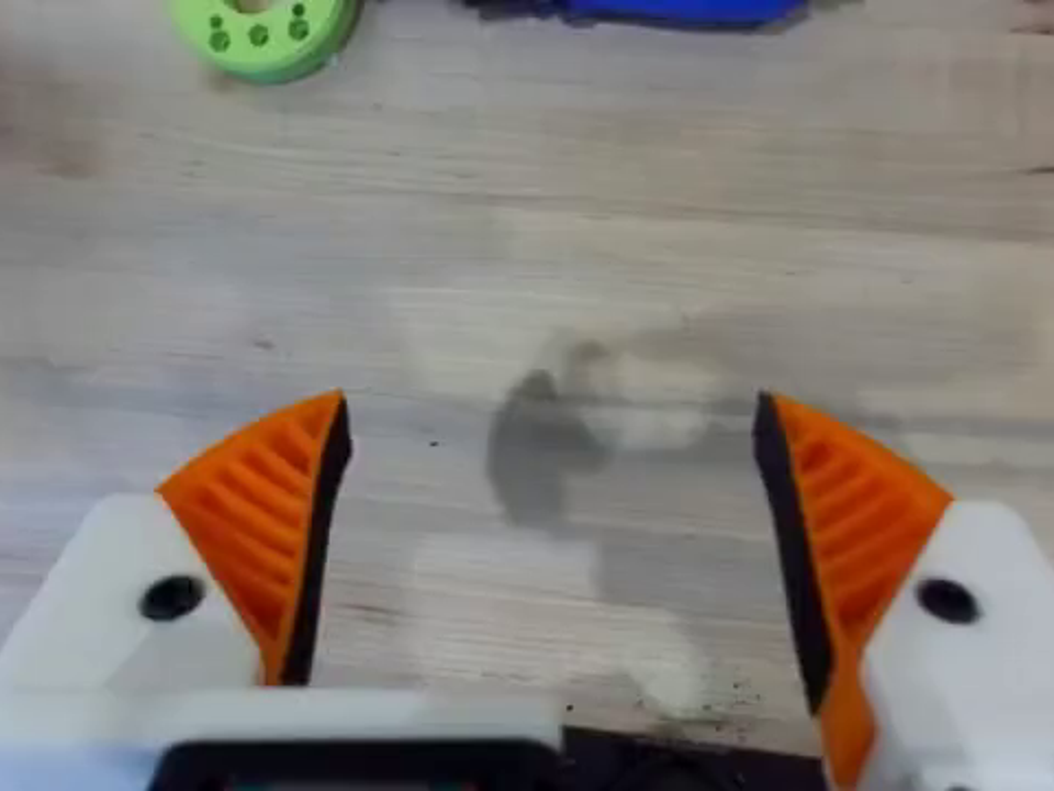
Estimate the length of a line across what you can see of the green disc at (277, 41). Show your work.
Real size: about 7.1 cm
Edges: (189, 41), (345, 41)
Apparent size = 345 - 189 = 156 px
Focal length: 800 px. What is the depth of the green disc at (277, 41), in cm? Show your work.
Depth = focal length * real size / apparent size = 800 * 7.1 / 156 = 36.4 cm
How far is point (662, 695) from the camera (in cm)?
38.1
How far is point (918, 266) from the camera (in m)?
0.362
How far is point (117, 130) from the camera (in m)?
0.398
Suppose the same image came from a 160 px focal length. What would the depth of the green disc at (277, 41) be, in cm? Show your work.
Depth = focal length * real size / apparent size = 160 * 7.1 / 156 = 7.3 cm
